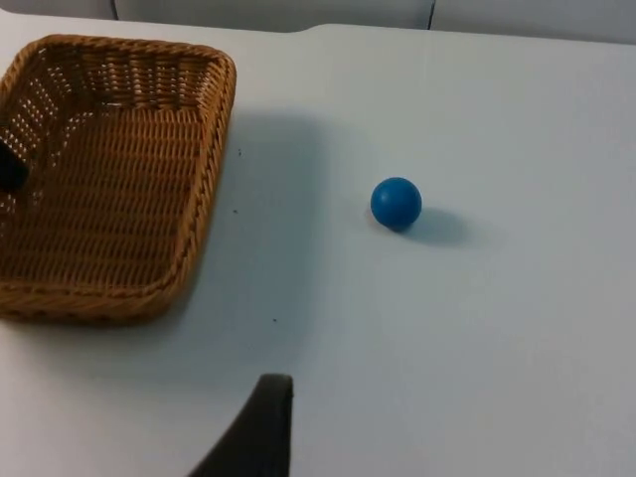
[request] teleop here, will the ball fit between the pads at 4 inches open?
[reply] Yes.
